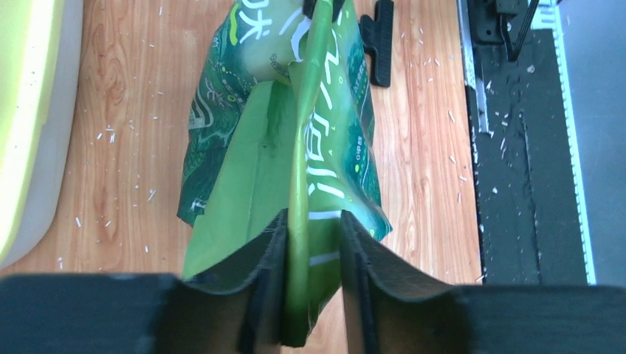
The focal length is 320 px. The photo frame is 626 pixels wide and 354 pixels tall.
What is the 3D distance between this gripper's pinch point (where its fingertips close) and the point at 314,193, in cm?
1.3

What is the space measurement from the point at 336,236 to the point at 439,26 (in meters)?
0.32

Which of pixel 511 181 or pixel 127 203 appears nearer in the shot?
pixel 127 203

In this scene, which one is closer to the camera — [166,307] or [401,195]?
[166,307]

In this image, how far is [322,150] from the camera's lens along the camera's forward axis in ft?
0.52

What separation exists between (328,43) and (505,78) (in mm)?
291

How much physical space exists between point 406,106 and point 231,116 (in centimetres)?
20.5

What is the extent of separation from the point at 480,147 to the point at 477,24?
0.464ft

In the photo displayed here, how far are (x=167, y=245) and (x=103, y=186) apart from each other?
3.12 inches

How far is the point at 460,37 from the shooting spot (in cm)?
36.1

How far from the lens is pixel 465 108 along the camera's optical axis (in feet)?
1.15

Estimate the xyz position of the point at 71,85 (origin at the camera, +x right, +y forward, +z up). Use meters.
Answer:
(-0.212, 0.271, 0.082)

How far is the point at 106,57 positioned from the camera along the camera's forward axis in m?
0.30

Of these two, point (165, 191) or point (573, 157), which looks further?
point (573, 157)

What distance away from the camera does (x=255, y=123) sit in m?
0.17

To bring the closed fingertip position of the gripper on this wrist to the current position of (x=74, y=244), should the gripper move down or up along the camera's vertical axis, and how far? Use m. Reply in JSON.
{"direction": "down", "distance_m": 0.039}

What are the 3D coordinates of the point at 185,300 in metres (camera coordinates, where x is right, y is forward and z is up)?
(-0.015, 0.036, -0.014)

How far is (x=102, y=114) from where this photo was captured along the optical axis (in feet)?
0.96

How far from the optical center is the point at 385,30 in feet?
1.11

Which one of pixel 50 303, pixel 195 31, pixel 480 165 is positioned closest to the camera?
pixel 50 303

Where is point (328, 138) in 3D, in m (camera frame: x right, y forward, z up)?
(0.005, 0.164, 0.021)

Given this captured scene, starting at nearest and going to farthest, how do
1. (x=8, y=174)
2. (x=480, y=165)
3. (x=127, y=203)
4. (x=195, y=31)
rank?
(x=8, y=174) < (x=127, y=203) < (x=195, y=31) < (x=480, y=165)

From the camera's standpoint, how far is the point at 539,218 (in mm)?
340

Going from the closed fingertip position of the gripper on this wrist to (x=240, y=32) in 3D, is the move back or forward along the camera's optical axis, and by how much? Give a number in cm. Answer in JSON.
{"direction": "forward", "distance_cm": 2.6}

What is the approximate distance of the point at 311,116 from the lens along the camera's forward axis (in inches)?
5.58

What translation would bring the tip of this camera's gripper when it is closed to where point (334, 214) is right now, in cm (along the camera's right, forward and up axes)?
(0.8, -0.5, 0.2)

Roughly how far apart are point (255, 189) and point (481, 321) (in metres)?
0.14
